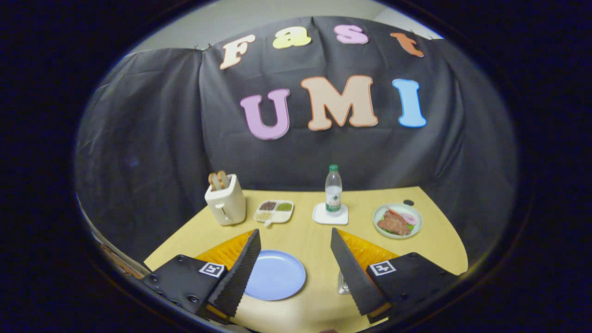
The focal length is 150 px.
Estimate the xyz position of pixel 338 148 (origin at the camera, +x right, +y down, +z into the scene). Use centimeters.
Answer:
(18.8, -13.2, 70.2)

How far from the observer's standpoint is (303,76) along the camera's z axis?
0.59 m

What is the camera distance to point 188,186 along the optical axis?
2.800 feet

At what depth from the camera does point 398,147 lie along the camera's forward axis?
61.8cm

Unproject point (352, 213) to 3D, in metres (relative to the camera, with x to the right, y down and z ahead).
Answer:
(0.215, 0.191, 0.563)

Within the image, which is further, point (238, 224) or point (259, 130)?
point (259, 130)

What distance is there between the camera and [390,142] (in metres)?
0.62

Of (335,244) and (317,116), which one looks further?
(317,116)

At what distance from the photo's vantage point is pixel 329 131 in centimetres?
67.8

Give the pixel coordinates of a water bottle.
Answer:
(333, 189)

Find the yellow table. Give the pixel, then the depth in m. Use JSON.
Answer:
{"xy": [314, 240], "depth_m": 0.451}

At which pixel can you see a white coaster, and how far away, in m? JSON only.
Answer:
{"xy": [330, 215], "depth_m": 0.555}

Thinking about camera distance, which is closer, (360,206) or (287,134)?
(360,206)

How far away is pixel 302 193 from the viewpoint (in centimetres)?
77.8

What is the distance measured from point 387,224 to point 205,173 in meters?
1.12

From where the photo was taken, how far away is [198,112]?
0.79 meters

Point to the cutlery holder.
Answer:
(342, 283)

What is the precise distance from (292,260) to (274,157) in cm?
58.8

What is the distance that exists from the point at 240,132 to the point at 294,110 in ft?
1.10

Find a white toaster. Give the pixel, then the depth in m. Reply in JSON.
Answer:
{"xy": [225, 200], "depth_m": 0.509}

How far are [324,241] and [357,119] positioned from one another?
59.9 cm

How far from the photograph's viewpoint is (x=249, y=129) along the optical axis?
2.507 ft

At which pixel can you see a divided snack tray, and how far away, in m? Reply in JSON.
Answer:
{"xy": [273, 211], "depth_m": 0.618}
